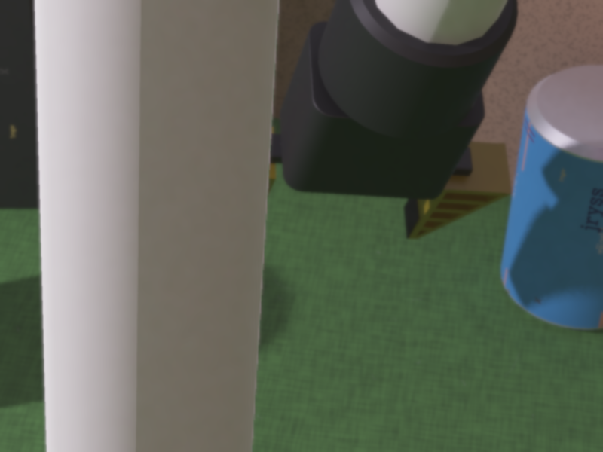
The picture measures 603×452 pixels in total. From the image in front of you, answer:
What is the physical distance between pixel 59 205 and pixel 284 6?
532 millimetres

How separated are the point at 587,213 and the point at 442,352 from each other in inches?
3.84

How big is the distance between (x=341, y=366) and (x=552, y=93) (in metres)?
0.161

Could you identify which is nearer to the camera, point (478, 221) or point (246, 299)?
point (246, 299)

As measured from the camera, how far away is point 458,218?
2.223 feet

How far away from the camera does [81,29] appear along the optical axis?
29.2 cm

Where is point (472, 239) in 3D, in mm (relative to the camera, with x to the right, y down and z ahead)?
(88, 7, 809)

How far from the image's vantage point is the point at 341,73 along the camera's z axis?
22.30 inches

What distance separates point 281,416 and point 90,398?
0.381 meters

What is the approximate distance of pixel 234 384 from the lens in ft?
1.120

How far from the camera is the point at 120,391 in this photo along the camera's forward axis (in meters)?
0.331

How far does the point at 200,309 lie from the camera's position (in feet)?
1.061

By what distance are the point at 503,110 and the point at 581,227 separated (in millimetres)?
114

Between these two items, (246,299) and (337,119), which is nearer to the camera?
(246,299)

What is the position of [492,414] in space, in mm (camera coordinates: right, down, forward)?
(87, 86, 716)

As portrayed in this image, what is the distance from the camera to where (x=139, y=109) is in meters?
0.296

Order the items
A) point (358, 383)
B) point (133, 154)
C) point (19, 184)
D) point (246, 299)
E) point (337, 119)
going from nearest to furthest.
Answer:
1. point (133, 154)
2. point (246, 299)
3. point (337, 119)
4. point (358, 383)
5. point (19, 184)

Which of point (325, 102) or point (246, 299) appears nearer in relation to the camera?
point (246, 299)

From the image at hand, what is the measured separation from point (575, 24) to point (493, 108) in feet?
0.235

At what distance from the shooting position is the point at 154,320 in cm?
32.1

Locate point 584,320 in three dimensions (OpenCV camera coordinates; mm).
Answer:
(136, 45, 751)

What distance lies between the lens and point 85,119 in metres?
0.301

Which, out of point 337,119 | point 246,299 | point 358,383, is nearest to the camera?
point 246,299
